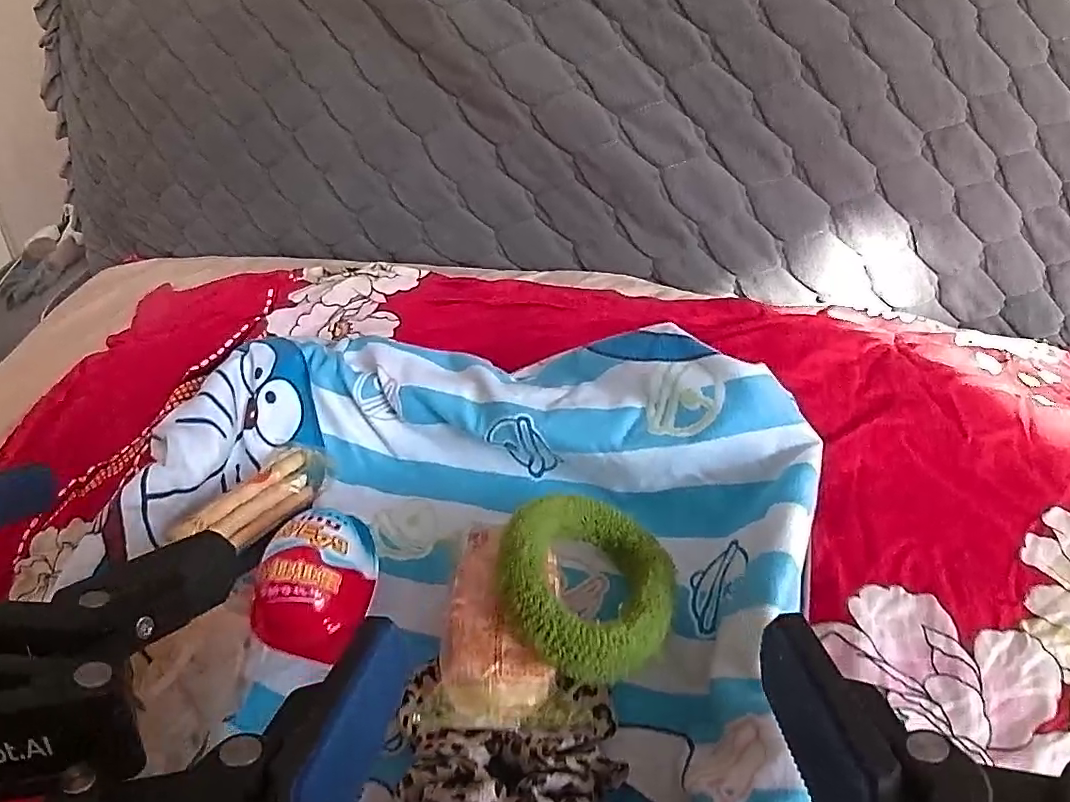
distance camera to the green scrunchie (inches) = 7.0
